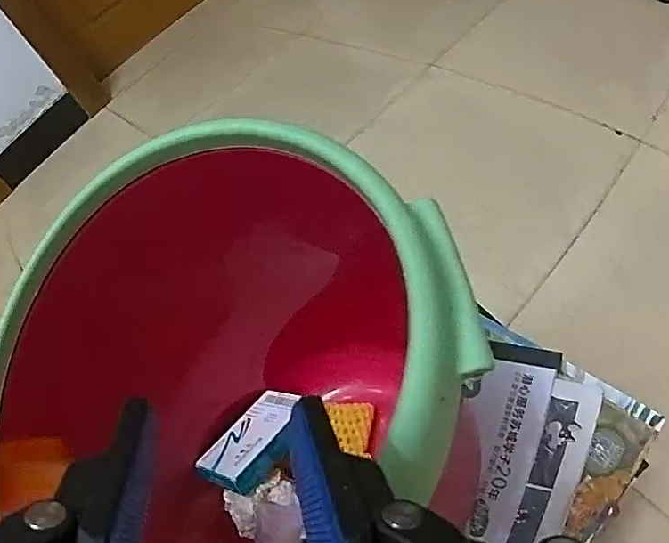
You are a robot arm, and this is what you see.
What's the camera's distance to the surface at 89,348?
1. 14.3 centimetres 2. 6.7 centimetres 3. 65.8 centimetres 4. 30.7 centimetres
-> 4
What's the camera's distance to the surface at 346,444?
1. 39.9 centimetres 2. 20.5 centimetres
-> 1
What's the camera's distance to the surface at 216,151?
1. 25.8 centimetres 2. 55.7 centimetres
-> 1
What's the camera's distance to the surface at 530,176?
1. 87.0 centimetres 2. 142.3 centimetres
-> 1
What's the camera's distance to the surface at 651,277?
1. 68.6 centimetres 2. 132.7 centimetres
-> 1
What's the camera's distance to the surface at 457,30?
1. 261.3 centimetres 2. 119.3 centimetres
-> 2
